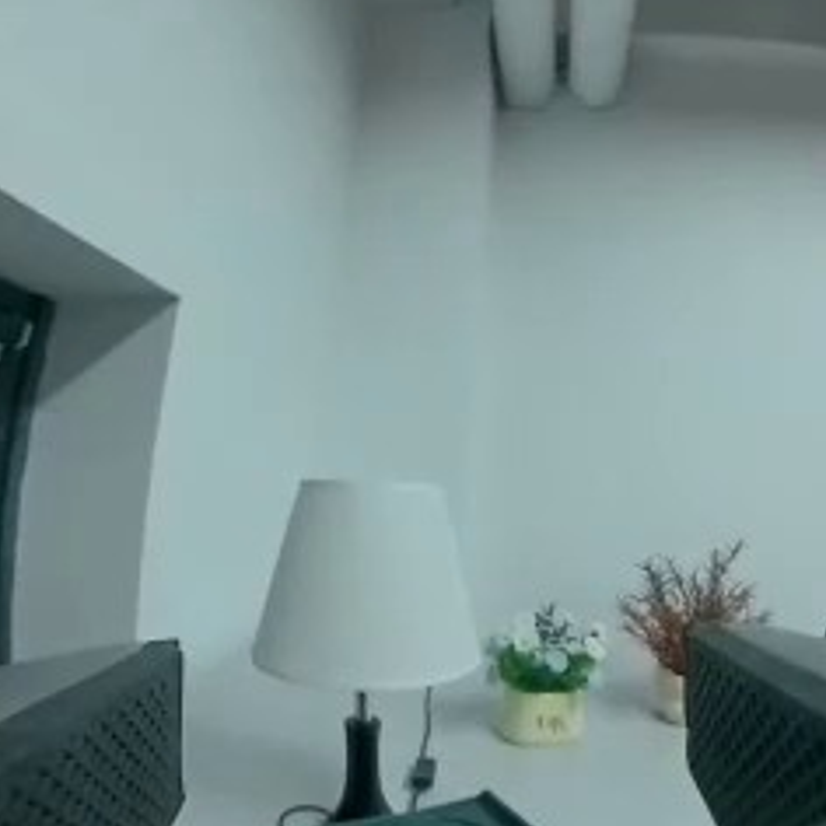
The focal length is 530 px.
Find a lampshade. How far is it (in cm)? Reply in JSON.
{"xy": [369, 610], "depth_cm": 38.5}
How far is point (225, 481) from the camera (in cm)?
87.7
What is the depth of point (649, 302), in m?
1.398
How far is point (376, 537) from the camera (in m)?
0.413
